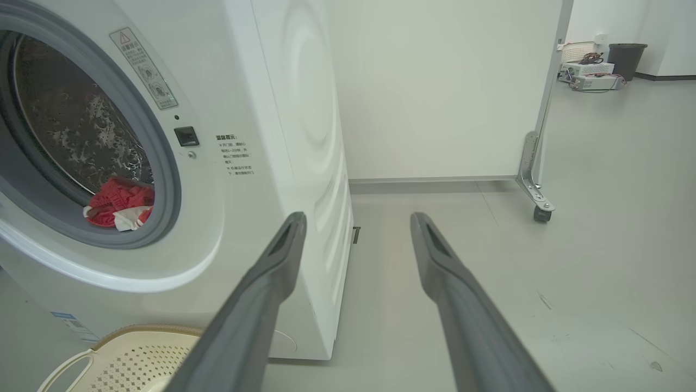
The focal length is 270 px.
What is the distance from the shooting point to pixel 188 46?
9.33 inches

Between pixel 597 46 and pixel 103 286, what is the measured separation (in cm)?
406.8

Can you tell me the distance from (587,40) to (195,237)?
12.659 feet

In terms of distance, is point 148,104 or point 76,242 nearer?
point 148,104

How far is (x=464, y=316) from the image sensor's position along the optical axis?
0.07 meters

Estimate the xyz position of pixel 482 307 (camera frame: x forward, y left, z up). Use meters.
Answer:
(0.070, -0.036, -0.024)

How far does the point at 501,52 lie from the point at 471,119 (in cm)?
19.3

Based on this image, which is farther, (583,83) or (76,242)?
(583,83)

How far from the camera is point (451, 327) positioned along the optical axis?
7.1cm

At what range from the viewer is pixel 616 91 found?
6.993ft

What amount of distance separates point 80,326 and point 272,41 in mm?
712

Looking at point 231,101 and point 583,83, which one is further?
point 583,83

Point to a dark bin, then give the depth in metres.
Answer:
(625,58), 2.369 metres

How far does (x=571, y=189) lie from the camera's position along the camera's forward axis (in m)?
0.96

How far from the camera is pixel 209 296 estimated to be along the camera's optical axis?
43.7cm

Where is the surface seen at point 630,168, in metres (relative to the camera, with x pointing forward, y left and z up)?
(1.044, -1.187, 0.196)

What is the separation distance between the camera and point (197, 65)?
244mm

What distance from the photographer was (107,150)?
0.63 metres
